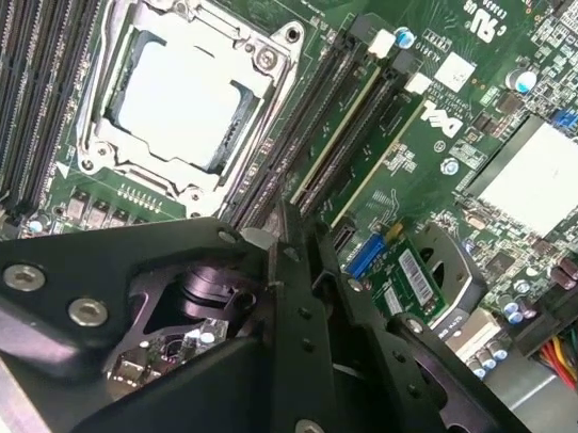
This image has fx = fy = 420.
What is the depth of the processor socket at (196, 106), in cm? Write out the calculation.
True span ≈ 7.7 cm
Endpoints: (92, 79), (269, 126)
Apparent span = √((269 − 92)² + (126 − 79)²) = 183 px
Distance = focal length × true span ÷ apparent span = 420 × 7.7 ÷ 183 = 17.7 cm
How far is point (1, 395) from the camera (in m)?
0.069
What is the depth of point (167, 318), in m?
0.106
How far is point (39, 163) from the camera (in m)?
0.197
